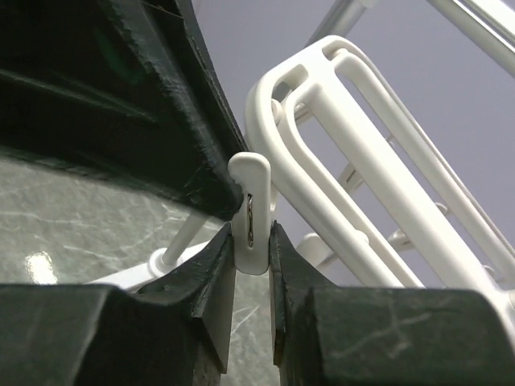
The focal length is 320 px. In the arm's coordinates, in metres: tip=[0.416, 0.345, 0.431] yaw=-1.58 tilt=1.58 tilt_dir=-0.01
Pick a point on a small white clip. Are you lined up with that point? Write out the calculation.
Small white clip: pixel (250, 193)
Where the gripper would land, going straight down: (252, 230)
Offset right in the image ≈ -0.017 m
Offset up in the image ≈ -0.009 m (as if seen from straight overhead; perspective puts the point's pixel above the landing spot)
Image right, in the arm's axes = (cos(yaw), sin(yaw)) = (cos(-1.58), sin(-1.58)) = (-0.009, -1.000)
Image up, in the arm's axes = (-sin(yaw), cos(yaw)) = (1.000, -0.009)
Move = offset right × image right + offset up × image up = -0.017 × (-0.009, -1.000) + (-0.009) × (1.000, -0.009) = (-0.009, 0.017) m
New position = tip + move = (0.416, 0.345) + (-0.009, 0.017) = (0.407, 0.362) m
Length of the move = √((-0.009)² + 0.017²) = 0.019 m
Lined up (within 0.02 m)? 0.019 < 0.02, so yes
